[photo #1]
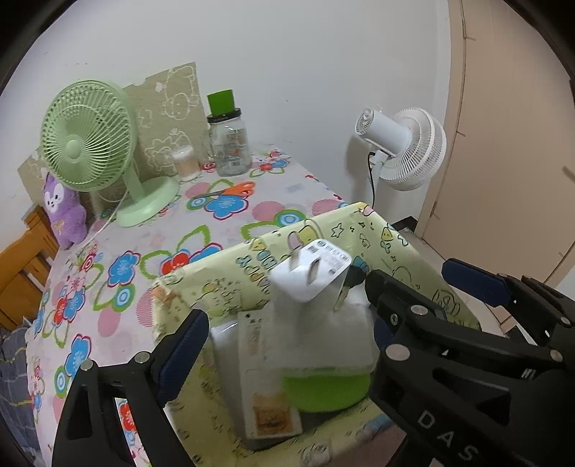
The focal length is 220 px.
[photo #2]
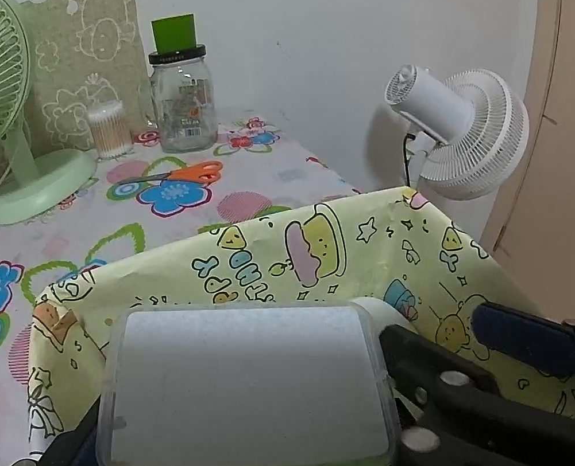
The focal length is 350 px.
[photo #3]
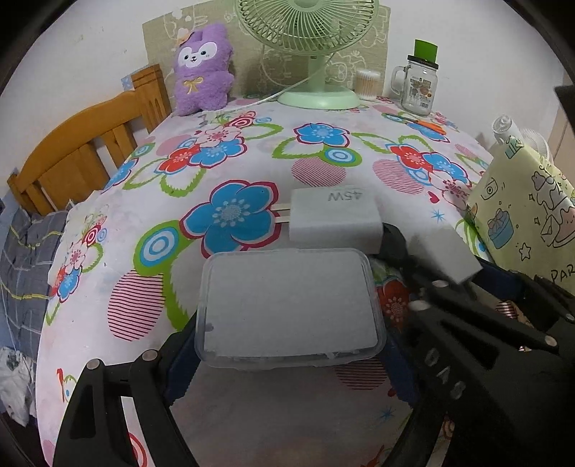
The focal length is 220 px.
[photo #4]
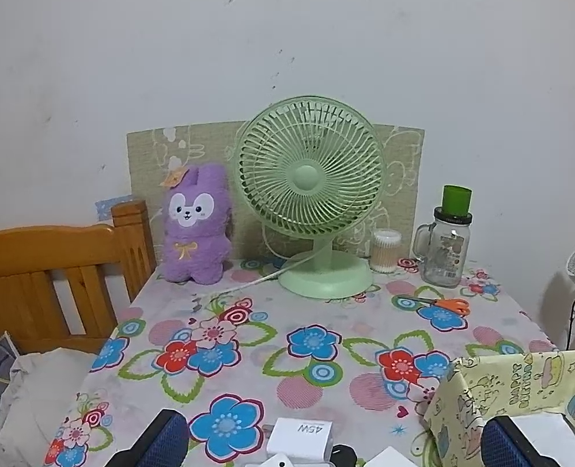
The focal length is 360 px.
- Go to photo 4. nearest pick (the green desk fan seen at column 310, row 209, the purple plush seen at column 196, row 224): the green desk fan
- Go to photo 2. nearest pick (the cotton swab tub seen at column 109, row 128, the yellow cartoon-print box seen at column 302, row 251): the yellow cartoon-print box
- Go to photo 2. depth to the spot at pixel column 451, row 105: 56.4 cm
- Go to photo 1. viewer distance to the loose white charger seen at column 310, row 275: 11.6 cm
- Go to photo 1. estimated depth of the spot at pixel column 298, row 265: 12.0 cm
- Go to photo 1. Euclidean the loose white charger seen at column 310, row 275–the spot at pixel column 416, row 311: 5.9 cm
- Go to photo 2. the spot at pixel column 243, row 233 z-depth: 15.2 cm
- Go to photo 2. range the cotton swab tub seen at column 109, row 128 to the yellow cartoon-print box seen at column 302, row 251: 40.0 cm
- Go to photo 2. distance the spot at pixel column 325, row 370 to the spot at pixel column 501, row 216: 124.7 cm
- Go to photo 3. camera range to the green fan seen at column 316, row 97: 32.7 cm
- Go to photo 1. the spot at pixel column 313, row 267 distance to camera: 12.0 cm
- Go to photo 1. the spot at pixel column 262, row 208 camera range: 35.7 cm
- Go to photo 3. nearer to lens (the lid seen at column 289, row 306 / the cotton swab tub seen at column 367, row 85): the lid
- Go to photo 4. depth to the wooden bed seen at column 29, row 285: 71.3 cm
